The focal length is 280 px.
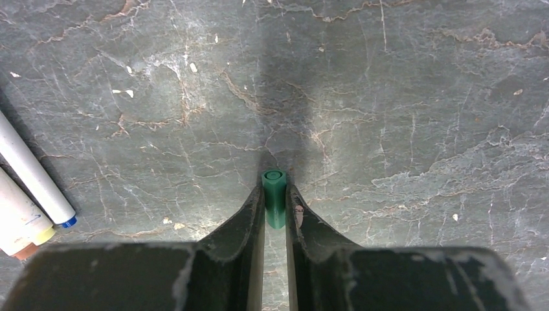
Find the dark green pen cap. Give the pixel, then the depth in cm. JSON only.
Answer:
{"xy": [274, 180], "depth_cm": 13.8}

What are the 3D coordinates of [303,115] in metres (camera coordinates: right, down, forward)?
(0.011, -0.019, 0.130)

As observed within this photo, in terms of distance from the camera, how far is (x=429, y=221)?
0.164 metres

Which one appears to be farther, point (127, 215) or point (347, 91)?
point (127, 215)

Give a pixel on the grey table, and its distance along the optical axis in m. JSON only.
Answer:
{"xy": [401, 116], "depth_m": 0.132}

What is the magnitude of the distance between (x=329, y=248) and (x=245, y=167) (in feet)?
0.260

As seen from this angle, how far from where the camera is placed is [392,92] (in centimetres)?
12.6

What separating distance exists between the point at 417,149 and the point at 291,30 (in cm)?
8.5

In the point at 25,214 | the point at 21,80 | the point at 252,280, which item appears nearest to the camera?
the point at 252,280

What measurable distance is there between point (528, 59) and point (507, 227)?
0.102m

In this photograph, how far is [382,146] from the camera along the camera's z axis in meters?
0.140

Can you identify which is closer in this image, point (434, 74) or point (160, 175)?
point (434, 74)

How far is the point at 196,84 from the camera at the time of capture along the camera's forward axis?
12.2cm

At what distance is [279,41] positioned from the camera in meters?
0.115

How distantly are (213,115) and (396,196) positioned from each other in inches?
4.23

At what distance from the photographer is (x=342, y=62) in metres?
0.120

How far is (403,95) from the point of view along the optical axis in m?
0.127

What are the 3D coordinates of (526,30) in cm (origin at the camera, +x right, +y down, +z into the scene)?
(10.3, -5.2, 11.5)

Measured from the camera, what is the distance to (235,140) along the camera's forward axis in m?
0.136
